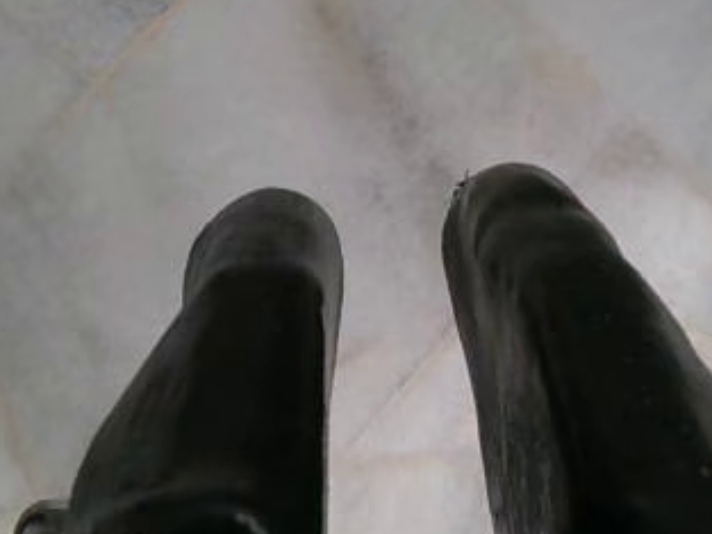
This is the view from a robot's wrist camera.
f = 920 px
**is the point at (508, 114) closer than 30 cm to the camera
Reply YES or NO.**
NO

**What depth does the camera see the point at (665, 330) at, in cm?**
10.5

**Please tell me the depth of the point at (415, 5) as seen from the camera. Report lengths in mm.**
645

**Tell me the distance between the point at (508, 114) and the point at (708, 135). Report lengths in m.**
0.151

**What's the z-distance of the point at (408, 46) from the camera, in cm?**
64.3

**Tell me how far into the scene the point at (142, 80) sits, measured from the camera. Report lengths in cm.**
62.3

